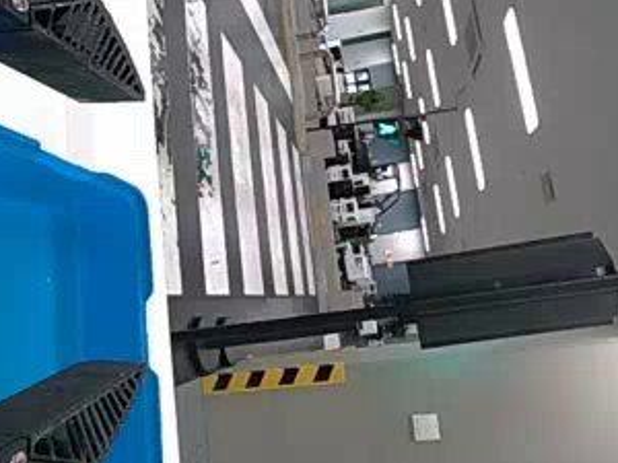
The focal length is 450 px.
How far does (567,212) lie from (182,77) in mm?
3334

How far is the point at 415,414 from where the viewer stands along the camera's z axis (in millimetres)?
2260

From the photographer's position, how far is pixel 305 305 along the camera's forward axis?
5.81 metres

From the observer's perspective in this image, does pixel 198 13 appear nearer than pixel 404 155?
Yes

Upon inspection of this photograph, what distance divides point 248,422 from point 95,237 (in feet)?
7.14

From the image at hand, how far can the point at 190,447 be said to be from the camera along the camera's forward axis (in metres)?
2.23

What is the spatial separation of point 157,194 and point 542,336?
2335mm

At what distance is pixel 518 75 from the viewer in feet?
14.30

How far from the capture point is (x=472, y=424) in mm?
2205

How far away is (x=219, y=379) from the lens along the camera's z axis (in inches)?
97.81

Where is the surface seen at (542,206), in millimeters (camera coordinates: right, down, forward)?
(2313, -246, 4404)

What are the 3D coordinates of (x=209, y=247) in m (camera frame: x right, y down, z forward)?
(-0.639, 0.105, 2.868)

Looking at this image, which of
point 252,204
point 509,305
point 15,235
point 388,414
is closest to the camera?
point 15,235

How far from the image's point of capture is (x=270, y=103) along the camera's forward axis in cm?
529.1

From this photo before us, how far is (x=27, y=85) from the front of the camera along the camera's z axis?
0.46m

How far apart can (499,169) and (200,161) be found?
13.507 ft

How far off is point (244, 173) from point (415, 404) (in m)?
2.35

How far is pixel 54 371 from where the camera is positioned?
1.474 ft

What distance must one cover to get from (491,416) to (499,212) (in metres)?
4.19

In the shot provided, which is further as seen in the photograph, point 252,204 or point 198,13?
point 252,204

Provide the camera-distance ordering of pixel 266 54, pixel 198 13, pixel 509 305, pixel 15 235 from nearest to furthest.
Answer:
1. pixel 15 235
2. pixel 509 305
3. pixel 198 13
4. pixel 266 54

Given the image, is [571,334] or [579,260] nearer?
[579,260]

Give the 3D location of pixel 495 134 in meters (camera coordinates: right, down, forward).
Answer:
(2.311, -1.203, 5.519)
